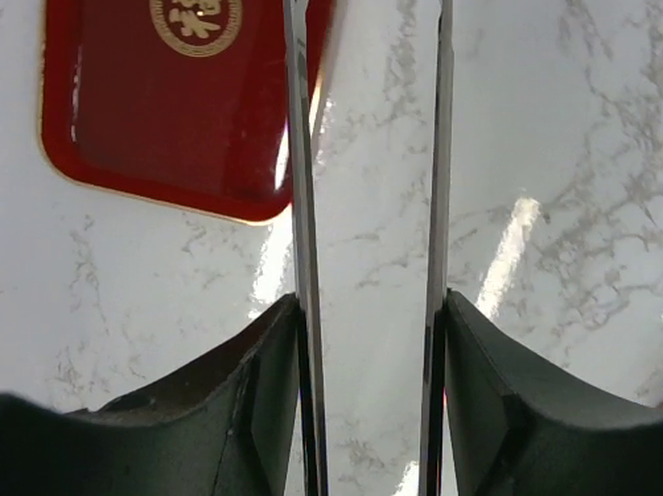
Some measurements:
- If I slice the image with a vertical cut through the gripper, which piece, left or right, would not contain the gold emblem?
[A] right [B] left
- A
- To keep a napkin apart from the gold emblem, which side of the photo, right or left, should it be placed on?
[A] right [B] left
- A
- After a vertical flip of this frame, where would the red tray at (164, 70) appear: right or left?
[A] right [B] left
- B
